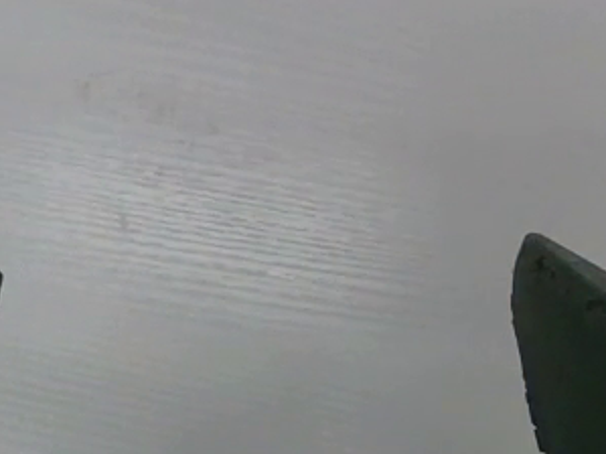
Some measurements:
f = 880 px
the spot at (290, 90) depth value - 31 cm
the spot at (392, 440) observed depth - 30 cm
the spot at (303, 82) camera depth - 31 cm
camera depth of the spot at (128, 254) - 30 cm
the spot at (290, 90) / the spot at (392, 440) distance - 13 cm
